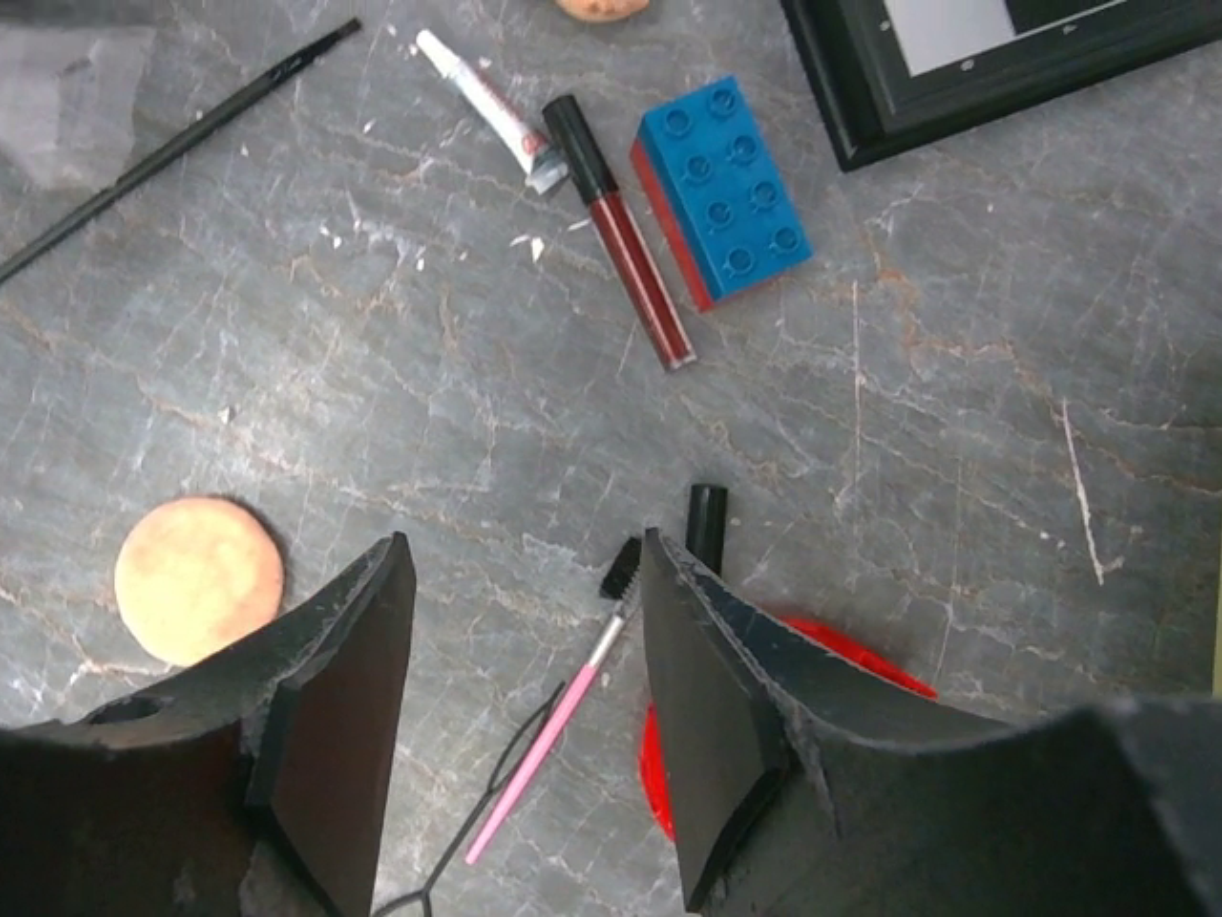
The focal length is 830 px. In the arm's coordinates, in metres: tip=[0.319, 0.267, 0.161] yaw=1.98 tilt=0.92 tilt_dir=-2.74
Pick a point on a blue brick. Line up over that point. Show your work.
Blue brick: at (703, 157)
Where the gripper would land: (522, 519)
Gap right in the picture: about 0.056 m
Gap up in the picture: about 0.115 m
Picture right, in the arm's axes = (cos(yaw), sin(yaw)) = (cos(1.98), sin(1.98)) = (-0.398, 0.917)
Picture up, in the arm's axes = (-sin(yaw), cos(yaw)) = (-0.917, -0.398)
Move = gap right * picture right + gap up * picture up = 0.056 * (-0.398, 0.917) + 0.115 * (-0.917, -0.398) = (-0.128, 0.006) m
New position = tip + move = (0.319, 0.267) + (-0.128, 0.006) = (0.191, 0.273) m
Distance to move = sqrt((-0.128)^2 + 0.006^2) = 0.128 m
Lined up before the move (within 0.02 m)? 0.128 >= 0.02, so no
